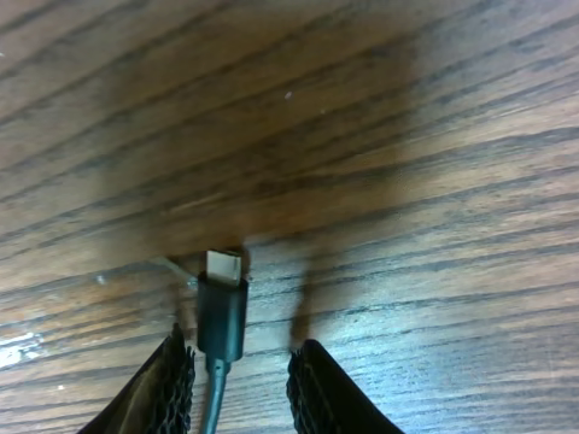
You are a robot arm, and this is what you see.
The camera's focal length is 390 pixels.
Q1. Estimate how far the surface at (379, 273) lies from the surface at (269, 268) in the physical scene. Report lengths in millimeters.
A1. around 26 millimeters

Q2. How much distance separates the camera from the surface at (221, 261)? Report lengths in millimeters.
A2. around 90 millimeters

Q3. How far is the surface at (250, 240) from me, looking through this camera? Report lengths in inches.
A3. around 3.6 inches

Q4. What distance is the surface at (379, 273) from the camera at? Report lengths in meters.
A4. around 0.094 meters

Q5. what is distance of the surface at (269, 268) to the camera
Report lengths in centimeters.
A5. around 9.3 centimeters

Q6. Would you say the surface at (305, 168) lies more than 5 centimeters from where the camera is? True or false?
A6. true

